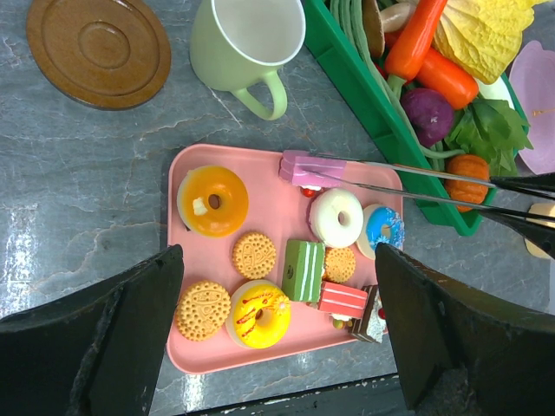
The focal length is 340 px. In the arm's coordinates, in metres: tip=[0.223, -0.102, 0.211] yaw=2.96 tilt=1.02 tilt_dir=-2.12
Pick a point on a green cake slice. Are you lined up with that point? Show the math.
Green cake slice: at (303, 268)
Spot straight below the gripper: (176, 240)
Gap right in the image ≈ 0.128 m
Gap up in the image ≈ -0.032 m
Image right, in the arm's axes = (cos(yaw), sin(yaw)) = (cos(2.96), sin(2.96)) = (-0.984, 0.181)
Image up, in the arm's axes = (-sin(yaw), cos(yaw)) = (-0.181, -0.984)
Move = gap right · image right + gap up · image up = 0.128 · (-0.984, 0.181) + (-0.032) · (-0.181, -0.984) = (-0.120, 0.055) m
New position = tip + move = (0.223, -0.102) + (-0.120, 0.055) = (0.103, -0.047) m
Length of the move = √((-0.120)² + 0.055²) = 0.132 m
Lined up (within 0.02 m)? 0.132 ≥ 0.02, so no
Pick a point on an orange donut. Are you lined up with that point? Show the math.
Orange donut: at (212, 197)
Spot straight below the gripper: (176, 240)
Gap right in the image ≈ 0.030 m
Gap up in the image ≈ 0.040 m
Image right, in the arm's axes = (cos(yaw), sin(yaw)) = (cos(2.96), sin(2.96)) = (-0.984, 0.181)
Image up, in the arm's axes = (-sin(yaw), cos(yaw)) = (-0.181, -0.984)
Move = gap right · image right + gap up · image up = 0.030 · (-0.984, 0.181) + 0.040 · (-0.181, -0.984) = (-0.037, -0.034) m
New position = tip + move = (0.223, -0.102) + (-0.037, -0.034) = (0.186, -0.136) m
Length of the move = √((-0.037)² + (-0.034)²) = 0.050 m
Lined up (within 0.02 m)? 0.050 ≥ 0.02, so no
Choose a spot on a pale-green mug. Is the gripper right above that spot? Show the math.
Pale-green mug: at (244, 39)
Spot straight below the gripper: (176, 240)
Gap right in the image ≈ 0.056 m
Gap up in the image ≈ 0.197 m
Image right, in the arm's axes = (cos(yaw), sin(yaw)) = (cos(2.96), sin(2.96)) = (-0.984, 0.181)
Image up, in the arm's axes = (-sin(yaw), cos(yaw)) = (-0.181, -0.984)
Move = gap right · image right + gap up · image up = 0.056 · (-0.984, 0.181) + 0.197 · (-0.181, -0.984) = (-0.091, -0.184) m
New position = tip + move = (0.223, -0.102) + (-0.091, -0.184) = (0.132, -0.286) m
Length of the move = √((-0.091)² + (-0.184)²) = 0.205 m
Lined up (within 0.02 m)? 0.205 ≥ 0.02, so no
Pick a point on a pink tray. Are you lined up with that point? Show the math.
Pink tray: at (274, 199)
Spot straight below the gripper: (176, 240)
Gap right in the image ≈ 0.105 m
Gap up in the image ≈ 0.042 m
Image right, in the arm's axes = (cos(yaw), sin(yaw)) = (cos(2.96), sin(2.96)) = (-0.984, 0.181)
Image up, in the arm's axes = (-sin(yaw), cos(yaw)) = (-0.181, -0.984)
Move = gap right · image right + gap up · image up = 0.105 · (-0.984, 0.181) + 0.042 · (-0.181, -0.984) = (-0.111, -0.022) m
New position = tip + move = (0.223, -0.102) + (-0.111, -0.022) = (0.112, -0.124) m
Length of the move = √((-0.111)² + (-0.022)²) = 0.113 m
Lined up (within 0.02 m)? 0.113 ≥ 0.02, so no
